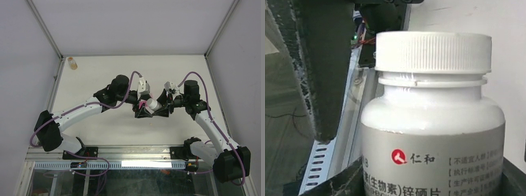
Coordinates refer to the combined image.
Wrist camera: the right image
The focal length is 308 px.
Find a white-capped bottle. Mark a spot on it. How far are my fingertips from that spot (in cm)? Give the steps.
Where the fingertips would meet: pixel (433, 156), depth ≈ 14.9 cm
White-capped bottle: pixel (435, 133), depth ≈ 8.8 cm
Ahead = object depth - fingertip depth = 8.8 - 14.9 = -6.1 cm
Right of the fingertips ≈ 0.1 cm
Down from the fingertips ≈ -1.4 cm
Straight-line distance = √(ahead² + right² + down²) = √((-6.1)² + 0.1² + (-1.4)²) = 6.3 cm
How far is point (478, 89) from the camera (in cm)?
9.9
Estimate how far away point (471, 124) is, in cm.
9.1
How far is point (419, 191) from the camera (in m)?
0.091
